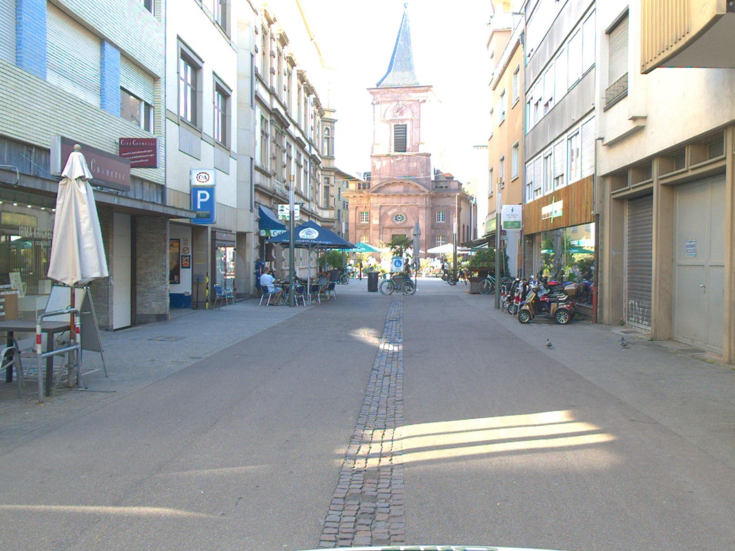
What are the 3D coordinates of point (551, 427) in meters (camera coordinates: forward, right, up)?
(7.04, 1.76, -1.39)

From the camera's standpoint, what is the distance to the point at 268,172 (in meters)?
34.2

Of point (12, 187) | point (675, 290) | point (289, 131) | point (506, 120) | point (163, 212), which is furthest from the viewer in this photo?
point (289, 131)

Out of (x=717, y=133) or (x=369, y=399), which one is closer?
(x=369, y=399)

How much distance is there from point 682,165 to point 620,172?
132 inches

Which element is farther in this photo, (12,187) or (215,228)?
(215,228)

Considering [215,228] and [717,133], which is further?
[215,228]

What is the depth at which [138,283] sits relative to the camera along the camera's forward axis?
1922cm

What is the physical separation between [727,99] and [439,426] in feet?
25.6

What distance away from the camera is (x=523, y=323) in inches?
767

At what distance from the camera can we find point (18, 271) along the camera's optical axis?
16.1 meters

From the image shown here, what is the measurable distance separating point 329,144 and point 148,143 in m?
42.6

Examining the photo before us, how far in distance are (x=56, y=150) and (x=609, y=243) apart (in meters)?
13.1

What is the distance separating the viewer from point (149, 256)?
63.2 feet

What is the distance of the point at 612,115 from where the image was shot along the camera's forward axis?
690 inches

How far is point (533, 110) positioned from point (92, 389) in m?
24.3

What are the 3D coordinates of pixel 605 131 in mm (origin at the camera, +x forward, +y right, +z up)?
(18044, 5870, 3391)

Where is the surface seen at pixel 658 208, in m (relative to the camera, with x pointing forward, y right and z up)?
(15.16, 6.06, 1.33)

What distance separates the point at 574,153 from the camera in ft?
72.6

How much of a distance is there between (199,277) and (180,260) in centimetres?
91

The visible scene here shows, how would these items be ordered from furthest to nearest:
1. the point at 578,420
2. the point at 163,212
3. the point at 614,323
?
1. the point at 614,323
2. the point at 163,212
3. the point at 578,420

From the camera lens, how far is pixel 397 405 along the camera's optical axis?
8.62 meters

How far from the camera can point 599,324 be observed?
18.7 meters
